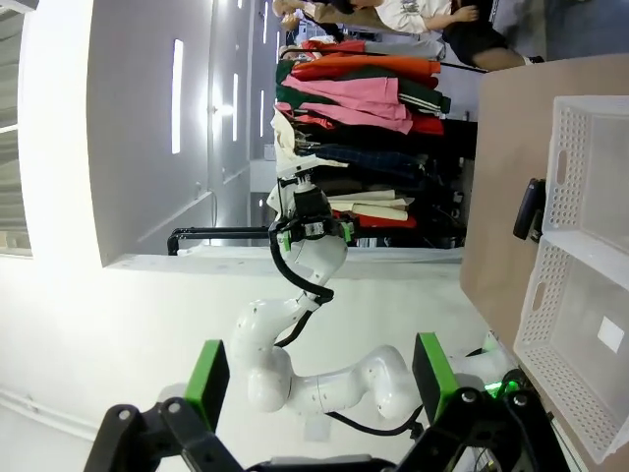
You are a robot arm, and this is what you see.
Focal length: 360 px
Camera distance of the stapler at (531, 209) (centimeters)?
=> 55.3 centimeters.
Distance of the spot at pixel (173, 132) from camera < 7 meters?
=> Yep.
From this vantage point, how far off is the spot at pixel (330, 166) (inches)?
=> 74.5 inches.
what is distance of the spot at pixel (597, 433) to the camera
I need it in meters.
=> 0.321 meters.
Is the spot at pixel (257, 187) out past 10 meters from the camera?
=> Nope.
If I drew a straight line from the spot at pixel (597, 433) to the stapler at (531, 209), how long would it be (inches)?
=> 15.4 inches.
